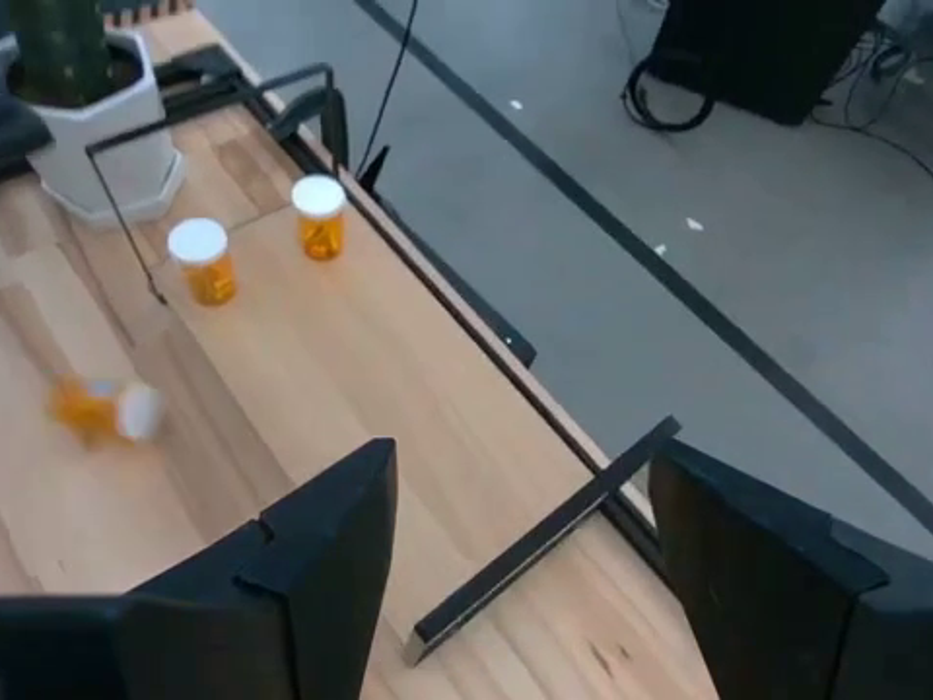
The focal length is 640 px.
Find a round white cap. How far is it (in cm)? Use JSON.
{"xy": [140, 407], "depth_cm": 53.0}
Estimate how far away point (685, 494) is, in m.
0.093
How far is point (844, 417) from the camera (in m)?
1.666
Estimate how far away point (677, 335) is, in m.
1.739
